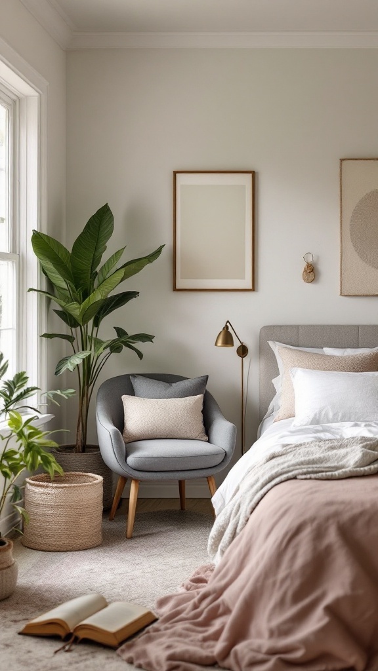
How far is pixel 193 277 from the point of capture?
15.1ft

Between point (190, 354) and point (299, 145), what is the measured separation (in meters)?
1.62

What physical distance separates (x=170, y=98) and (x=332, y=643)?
144 inches

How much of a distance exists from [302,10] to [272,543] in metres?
3.34

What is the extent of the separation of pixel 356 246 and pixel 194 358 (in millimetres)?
1346

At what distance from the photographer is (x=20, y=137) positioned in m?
4.03

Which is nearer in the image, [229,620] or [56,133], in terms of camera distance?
[229,620]

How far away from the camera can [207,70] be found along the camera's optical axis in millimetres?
4586

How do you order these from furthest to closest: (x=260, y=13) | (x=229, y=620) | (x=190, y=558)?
1. (x=260, y=13)
2. (x=190, y=558)
3. (x=229, y=620)

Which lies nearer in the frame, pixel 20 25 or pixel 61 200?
pixel 20 25

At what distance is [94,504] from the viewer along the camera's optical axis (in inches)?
140

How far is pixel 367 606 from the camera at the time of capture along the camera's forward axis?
213cm

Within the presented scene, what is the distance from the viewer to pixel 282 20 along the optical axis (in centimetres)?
433

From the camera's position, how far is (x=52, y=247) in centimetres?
388

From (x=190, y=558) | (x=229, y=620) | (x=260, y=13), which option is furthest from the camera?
(x=260, y=13)

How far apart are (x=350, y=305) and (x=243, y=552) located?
8.22 feet

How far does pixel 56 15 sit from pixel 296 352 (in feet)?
8.52

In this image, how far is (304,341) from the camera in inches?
177

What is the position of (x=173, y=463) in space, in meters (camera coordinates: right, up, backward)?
(-0.08, -0.70, -3.65)

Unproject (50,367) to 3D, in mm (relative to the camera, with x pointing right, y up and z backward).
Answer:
(-892, -209, -4301)

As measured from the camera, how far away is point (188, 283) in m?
4.61

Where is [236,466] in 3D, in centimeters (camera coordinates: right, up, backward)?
(24, -67, -340)

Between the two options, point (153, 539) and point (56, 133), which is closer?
point (153, 539)
